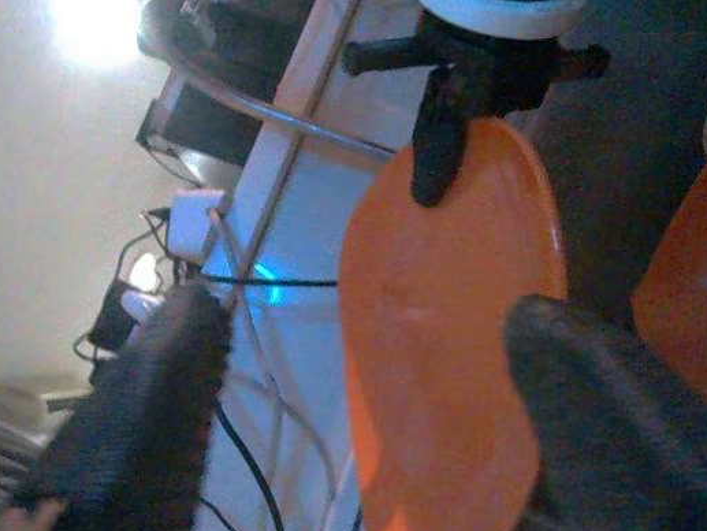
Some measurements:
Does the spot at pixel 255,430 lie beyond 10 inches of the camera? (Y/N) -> Y
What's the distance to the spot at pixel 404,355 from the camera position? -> Its depth is about 15 inches.
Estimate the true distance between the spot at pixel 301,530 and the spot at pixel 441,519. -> Close to 11 inches.
